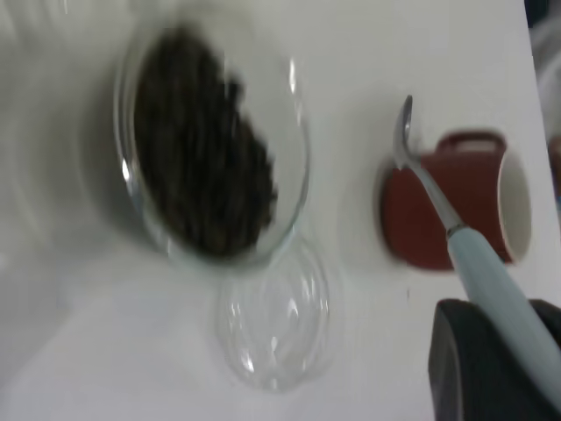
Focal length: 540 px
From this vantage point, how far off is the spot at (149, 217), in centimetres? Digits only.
16
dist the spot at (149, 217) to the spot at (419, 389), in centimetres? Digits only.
35
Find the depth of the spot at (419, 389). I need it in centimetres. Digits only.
44
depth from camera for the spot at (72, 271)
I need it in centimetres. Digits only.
22
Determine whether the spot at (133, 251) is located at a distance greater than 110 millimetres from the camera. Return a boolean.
True
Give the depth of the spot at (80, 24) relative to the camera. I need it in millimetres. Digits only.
227
